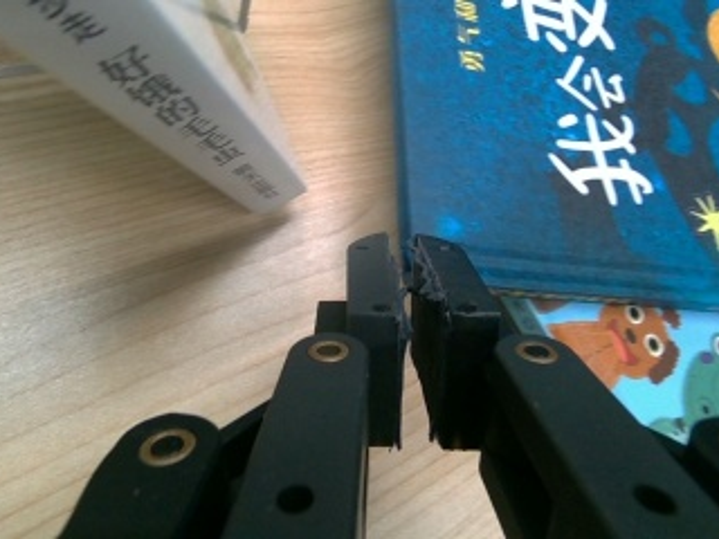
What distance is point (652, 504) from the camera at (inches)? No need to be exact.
2 in
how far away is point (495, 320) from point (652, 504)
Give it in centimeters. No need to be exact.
3 cm
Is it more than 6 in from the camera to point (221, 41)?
no
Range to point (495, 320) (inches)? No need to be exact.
3 in
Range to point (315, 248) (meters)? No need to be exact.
0.14 m
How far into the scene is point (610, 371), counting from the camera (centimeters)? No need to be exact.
13 cm
